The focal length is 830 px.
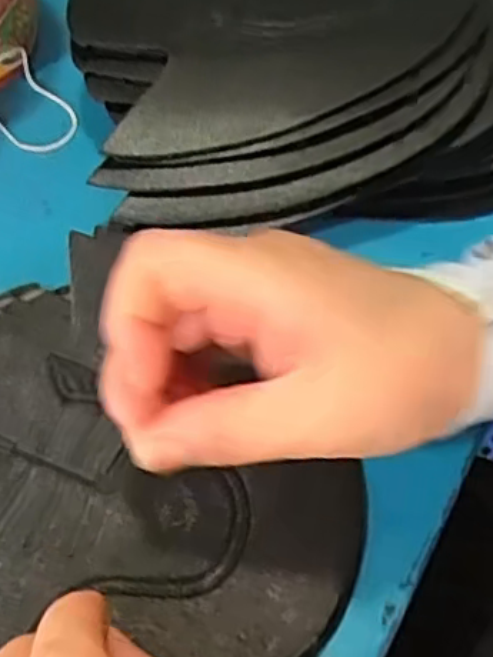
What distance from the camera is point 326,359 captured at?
0.776ft

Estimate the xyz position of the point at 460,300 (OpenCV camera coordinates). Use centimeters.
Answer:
(6.2, -0.8, 24.7)

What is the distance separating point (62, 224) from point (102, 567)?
0.565ft

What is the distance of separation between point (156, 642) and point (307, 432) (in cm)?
8.7

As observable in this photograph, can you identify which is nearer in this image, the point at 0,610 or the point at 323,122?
the point at 0,610

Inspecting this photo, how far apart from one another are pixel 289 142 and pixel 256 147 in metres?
0.014

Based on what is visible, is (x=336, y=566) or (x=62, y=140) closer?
(x=336, y=566)

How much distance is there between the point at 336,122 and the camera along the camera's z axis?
356mm

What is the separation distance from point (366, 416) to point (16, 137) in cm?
24.7

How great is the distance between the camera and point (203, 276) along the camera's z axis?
23.1 cm

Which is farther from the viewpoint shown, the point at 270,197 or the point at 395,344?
the point at 270,197

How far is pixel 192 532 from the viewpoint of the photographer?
286 mm

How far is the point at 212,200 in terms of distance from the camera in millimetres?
353

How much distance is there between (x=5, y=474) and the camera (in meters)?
0.289

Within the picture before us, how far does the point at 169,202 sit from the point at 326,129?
0.238 feet

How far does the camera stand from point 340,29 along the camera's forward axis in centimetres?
37.8

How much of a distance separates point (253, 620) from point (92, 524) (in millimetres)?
63

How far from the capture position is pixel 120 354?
23.8cm

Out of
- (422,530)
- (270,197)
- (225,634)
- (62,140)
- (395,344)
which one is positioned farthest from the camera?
(62,140)

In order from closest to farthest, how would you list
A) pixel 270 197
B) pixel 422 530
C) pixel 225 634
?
1. pixel 225 634
2. pixel 422 530
3. pixel 270 197

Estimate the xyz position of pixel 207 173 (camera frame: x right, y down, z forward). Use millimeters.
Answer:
(-17, -65, 352)

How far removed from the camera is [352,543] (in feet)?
0.952

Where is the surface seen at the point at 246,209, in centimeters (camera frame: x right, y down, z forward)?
(0.0, -5.0, 35.4)
